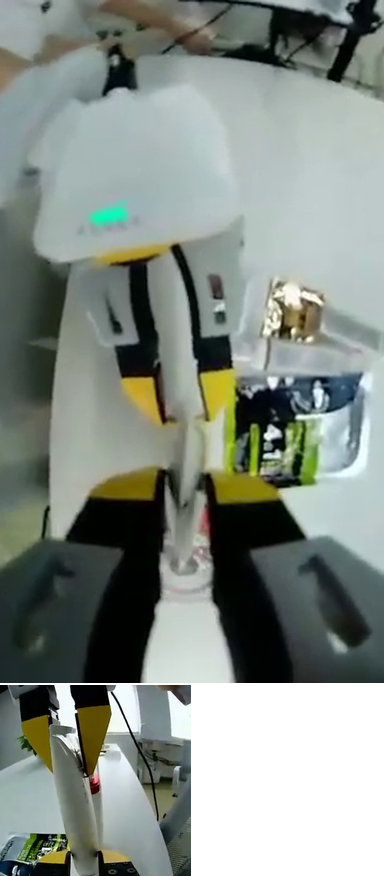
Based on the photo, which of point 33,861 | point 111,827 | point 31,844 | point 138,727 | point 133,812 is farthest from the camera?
point 138,727

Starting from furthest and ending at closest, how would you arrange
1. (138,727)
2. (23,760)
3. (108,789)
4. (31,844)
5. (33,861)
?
(138,727) → (23,760) → (108,789) → (31,844) → (33,861)

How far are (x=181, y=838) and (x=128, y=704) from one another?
8.008 feet

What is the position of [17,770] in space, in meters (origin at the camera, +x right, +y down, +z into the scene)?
(-0.597, -0.099, 0.838)

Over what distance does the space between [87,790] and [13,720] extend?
9.228 feet

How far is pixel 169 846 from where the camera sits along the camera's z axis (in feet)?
0.629

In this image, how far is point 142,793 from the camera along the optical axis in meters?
0.364

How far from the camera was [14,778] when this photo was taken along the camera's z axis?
2.038ft

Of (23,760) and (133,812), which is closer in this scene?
(133,812)

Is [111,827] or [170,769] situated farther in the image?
[170,769]

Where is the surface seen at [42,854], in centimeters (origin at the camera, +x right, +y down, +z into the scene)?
(-8.9, 12.6, 17.4)

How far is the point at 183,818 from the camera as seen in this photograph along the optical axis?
186 millimetres

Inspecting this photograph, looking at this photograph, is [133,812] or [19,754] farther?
[19,754]

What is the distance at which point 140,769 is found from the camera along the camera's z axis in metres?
2.154

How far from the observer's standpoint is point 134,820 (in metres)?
0.253

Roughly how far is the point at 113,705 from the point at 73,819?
2440 millimetres

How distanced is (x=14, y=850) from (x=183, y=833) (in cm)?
32.6

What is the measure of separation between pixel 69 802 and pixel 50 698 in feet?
0.243

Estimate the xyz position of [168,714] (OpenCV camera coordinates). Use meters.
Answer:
(1.469, -1.359, 1.918)

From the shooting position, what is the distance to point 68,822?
0.296ft

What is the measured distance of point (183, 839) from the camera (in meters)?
0.170

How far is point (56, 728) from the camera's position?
68 mm

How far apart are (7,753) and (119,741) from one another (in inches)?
91.43
